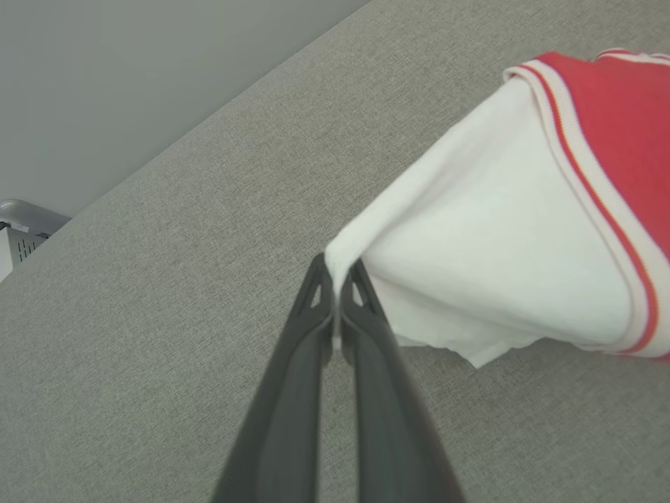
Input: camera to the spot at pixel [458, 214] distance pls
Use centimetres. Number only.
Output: 12.0
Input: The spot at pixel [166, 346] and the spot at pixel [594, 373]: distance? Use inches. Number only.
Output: 9.8
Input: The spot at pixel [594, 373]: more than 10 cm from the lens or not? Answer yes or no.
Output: Yes.
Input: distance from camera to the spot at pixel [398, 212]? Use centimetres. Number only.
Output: 11.0
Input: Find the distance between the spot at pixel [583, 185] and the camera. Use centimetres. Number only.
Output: 12.3
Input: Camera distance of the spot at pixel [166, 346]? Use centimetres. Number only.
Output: 22.4
